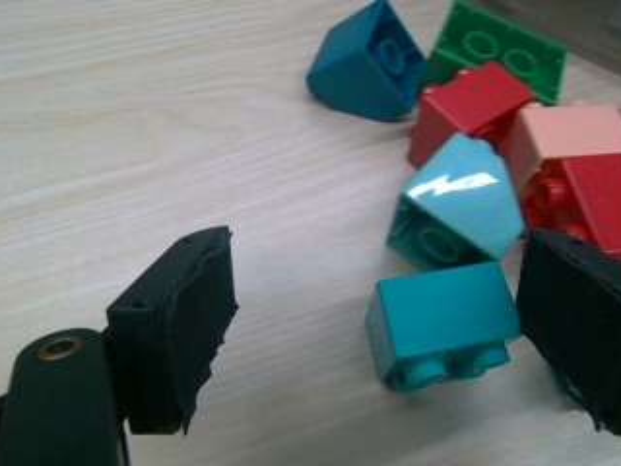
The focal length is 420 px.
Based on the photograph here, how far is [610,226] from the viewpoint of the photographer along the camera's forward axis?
4.20 inches

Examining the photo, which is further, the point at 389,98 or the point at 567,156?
the point at 389,98

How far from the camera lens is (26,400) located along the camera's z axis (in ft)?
0.19

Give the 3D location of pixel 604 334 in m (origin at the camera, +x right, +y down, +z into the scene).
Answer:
(0.049, 0.017, 0.067)

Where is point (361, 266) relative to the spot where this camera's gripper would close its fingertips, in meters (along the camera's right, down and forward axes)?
(-0.001, 0.004, 0.026)

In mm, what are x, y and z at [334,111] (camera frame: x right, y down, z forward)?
(10, -49, 171)

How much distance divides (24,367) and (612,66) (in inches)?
8.61

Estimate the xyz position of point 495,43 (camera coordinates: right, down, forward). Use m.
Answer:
(0.070, -0.072, 0.154)

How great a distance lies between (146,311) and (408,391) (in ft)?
0.26

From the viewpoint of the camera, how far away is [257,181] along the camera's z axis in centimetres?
15.6

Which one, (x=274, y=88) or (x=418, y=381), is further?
(x=274, y=88)

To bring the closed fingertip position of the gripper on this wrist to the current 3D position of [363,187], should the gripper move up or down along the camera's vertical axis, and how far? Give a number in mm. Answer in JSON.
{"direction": "up", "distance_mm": 24}

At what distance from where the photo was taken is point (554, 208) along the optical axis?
0.12 metres

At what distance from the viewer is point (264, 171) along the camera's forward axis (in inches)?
6.21

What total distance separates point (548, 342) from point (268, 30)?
176 millimetres

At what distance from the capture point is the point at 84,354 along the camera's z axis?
6.5 cm

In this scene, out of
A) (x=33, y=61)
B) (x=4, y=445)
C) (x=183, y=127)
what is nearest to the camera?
(x=4, y=445)

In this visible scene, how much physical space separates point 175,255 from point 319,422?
0.06m

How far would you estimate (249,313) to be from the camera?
0.13 meters

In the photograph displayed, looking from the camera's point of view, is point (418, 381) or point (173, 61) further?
point (173, 61)

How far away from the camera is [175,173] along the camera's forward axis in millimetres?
159

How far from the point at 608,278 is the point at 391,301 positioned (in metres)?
0.05

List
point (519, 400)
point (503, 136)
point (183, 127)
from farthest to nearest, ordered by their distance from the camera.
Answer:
point (183, 127)
point (503, 136)
point (519, 400)

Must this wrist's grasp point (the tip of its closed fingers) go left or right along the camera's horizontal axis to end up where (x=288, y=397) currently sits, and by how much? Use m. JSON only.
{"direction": "left", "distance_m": 0.024}

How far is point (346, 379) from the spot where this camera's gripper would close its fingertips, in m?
0.04

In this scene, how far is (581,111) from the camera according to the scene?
12.6 centimetres

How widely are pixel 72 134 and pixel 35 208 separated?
34 mm
